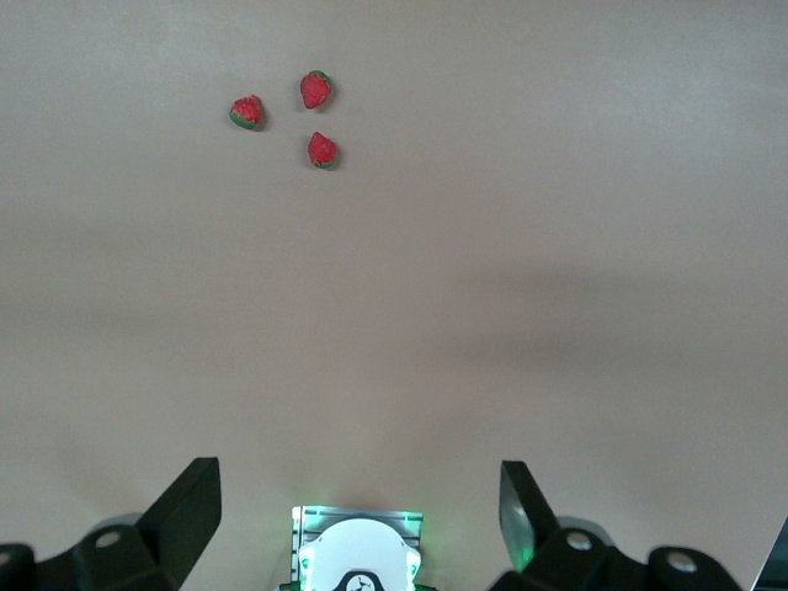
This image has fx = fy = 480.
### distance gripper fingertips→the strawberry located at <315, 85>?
45.0 cm

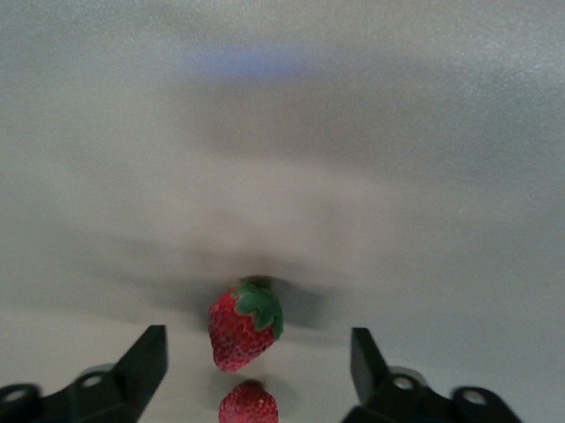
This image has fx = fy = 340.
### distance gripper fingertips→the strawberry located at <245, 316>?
3.1 cm

